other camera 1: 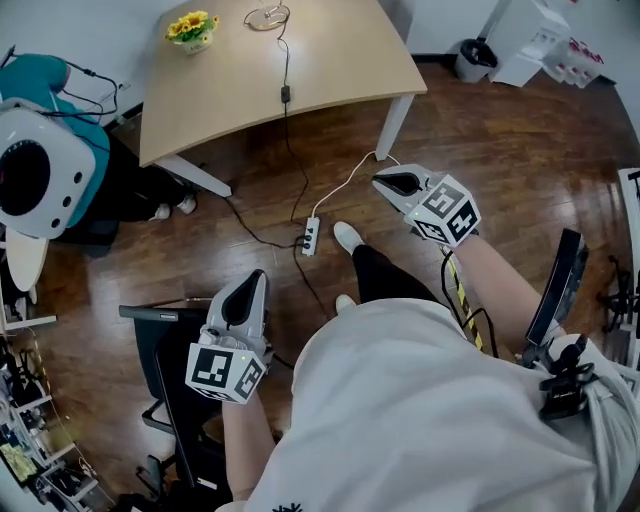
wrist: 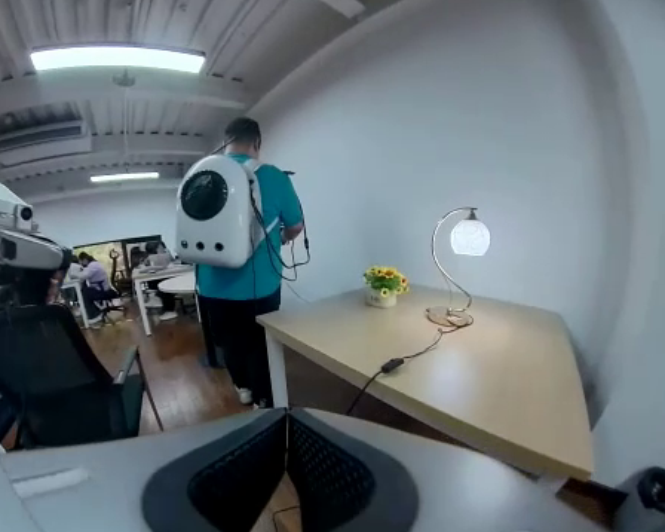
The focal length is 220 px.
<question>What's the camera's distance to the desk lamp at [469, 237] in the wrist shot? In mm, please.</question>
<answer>691 mm</answer>
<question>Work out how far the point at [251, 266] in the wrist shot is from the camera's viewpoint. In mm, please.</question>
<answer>898 mm</answer>
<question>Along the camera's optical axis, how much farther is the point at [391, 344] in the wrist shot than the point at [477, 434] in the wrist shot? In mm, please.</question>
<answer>306 mm</answer>
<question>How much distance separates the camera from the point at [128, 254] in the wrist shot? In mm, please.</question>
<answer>3532 mm</answer>
